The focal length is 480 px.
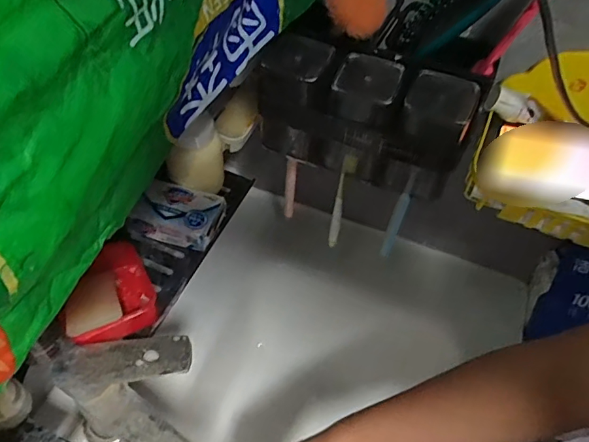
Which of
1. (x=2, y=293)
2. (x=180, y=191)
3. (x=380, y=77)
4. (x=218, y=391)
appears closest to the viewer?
(x=2, y=293)

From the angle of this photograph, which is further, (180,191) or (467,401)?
(180,191)

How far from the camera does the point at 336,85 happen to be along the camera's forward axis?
1.485ft

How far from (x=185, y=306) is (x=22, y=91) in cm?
53.7

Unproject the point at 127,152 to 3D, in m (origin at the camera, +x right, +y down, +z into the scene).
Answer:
(-0.086, -0.035, 0.243)

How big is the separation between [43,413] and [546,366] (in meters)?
0.479

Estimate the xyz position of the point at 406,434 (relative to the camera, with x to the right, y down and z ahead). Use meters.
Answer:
(0.099, 0.190, 0.430)

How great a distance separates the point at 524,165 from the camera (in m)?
0.498

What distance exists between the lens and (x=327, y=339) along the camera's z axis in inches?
27.55

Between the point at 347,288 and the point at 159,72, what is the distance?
50.9 centimetres

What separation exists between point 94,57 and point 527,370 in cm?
39.6

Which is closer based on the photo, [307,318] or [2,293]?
[2,293]

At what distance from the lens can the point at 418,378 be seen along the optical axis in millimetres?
684

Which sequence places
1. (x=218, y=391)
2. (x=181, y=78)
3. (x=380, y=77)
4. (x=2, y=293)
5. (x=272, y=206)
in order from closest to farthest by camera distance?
1. (x=2, y=293)
2. (x=181, y=78)
3. (x=380, y=77)
4. (x=218, y=391)
5. (x=272, y=206)

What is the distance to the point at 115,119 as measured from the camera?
0.733 feet

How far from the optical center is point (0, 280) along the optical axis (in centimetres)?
17.7

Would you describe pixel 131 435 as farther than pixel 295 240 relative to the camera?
No

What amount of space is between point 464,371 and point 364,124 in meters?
0.244

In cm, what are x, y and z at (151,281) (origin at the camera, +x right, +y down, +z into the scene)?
(-15.0, 6.4, 50.0)

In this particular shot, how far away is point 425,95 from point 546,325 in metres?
0.367

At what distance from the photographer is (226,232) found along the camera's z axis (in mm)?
703

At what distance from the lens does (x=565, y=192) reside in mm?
481

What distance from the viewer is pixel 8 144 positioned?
0.565 ft
